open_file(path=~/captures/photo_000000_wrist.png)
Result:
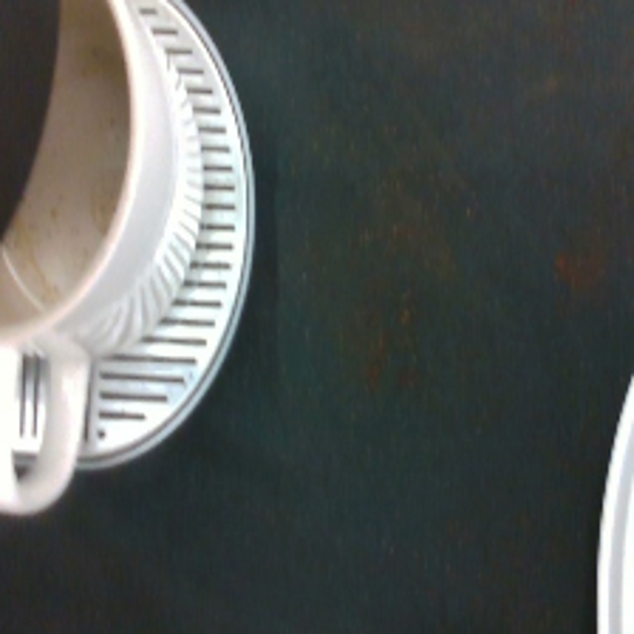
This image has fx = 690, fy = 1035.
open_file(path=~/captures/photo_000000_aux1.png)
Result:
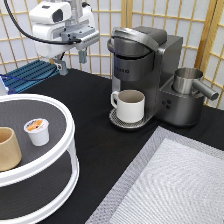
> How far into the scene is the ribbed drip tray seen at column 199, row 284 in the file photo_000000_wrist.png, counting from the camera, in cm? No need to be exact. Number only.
31
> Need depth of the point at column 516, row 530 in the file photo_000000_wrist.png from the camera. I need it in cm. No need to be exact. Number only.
33
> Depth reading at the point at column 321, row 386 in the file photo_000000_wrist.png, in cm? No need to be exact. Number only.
33
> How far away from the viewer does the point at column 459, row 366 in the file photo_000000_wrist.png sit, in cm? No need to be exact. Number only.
33
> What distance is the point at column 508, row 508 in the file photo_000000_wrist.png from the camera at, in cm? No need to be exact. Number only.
33
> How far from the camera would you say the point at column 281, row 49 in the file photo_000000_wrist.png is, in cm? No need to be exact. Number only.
34
